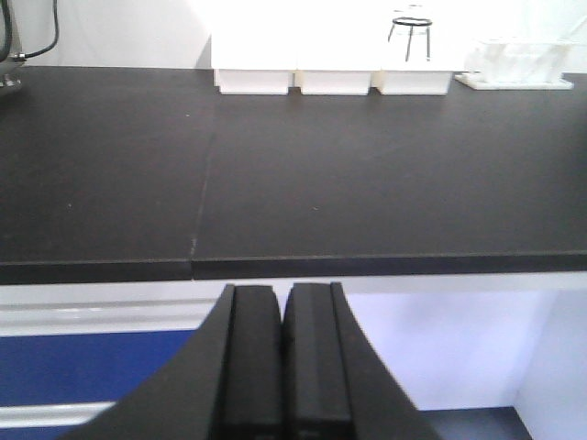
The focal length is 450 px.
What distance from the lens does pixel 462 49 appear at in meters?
1.064

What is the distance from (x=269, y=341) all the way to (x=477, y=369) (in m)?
1.100

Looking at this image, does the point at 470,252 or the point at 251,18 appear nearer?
the point at 470,252

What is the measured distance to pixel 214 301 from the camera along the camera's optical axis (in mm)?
432

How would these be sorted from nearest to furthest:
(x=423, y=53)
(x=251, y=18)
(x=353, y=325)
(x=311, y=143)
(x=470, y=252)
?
(x=353, y=325)
(x=470, y=252)
(x=311, y=143)
(x=251, y=18)
(x=423, y=53)

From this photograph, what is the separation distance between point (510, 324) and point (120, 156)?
852mm

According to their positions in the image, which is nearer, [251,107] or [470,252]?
[470,252]

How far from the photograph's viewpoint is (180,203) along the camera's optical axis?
48.4 cm

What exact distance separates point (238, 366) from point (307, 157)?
1.716 feet

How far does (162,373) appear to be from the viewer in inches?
3.19

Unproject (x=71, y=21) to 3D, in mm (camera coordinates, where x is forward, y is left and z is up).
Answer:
(966, 448, 379)

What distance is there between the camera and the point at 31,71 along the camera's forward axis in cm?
95.3

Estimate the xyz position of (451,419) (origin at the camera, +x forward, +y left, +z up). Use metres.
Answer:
(1.091, -0.404, -0.525)

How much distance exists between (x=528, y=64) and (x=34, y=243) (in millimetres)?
965

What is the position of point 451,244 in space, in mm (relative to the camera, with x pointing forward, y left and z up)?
(427, -159, -41)

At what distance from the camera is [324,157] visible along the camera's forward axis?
606mm

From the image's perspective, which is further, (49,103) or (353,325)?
(49,103)

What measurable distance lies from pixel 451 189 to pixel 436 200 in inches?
1.49

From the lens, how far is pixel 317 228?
0.446 meters

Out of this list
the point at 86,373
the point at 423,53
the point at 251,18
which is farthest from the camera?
the point at 423,53

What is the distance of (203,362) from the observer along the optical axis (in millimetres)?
85

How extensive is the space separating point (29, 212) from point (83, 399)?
8.62 inches

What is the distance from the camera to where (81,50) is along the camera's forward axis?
3.270ft
